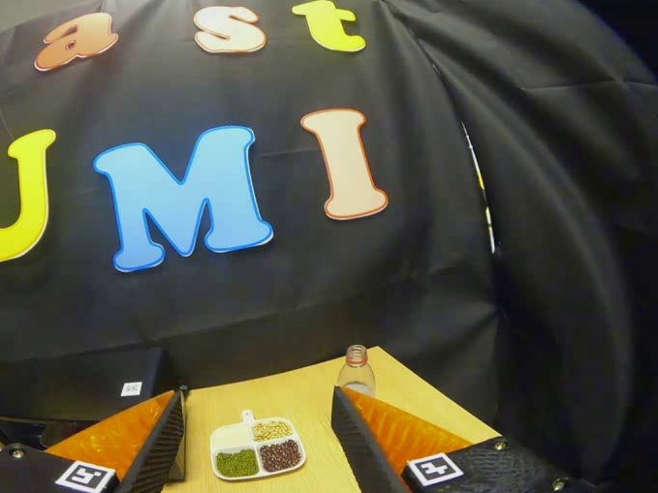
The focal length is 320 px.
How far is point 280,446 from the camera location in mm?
423

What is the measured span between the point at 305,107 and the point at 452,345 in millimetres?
745

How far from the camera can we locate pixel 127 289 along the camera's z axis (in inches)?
19.71

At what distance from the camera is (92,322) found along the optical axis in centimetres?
47.6

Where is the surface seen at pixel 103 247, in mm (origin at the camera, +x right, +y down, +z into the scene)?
(-423, -5, 473)

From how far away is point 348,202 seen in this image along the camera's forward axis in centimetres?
64.0

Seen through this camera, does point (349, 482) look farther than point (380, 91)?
No

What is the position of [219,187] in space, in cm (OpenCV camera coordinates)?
(-19.9, -12.9, 54.3)

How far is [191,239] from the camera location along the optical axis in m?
0.534

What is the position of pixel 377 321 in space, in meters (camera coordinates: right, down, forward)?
(0.123, 0.200, 0.726)

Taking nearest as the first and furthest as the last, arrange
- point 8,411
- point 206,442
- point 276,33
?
point 8,411
point 206,442
point 276,33

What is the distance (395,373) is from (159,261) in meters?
0.589

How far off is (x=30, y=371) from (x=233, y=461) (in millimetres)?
439

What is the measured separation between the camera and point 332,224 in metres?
0.638

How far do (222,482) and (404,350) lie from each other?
1.830 ft

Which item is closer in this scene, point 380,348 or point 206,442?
point 206,442

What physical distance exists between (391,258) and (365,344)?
24.5cm

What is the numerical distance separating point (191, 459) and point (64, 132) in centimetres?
76.5

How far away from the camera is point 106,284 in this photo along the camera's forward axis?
0.482 meters

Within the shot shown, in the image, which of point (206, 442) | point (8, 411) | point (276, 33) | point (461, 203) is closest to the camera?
point (8, 411)

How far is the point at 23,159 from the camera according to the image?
37.1 centimetres

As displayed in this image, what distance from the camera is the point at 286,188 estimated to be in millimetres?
592
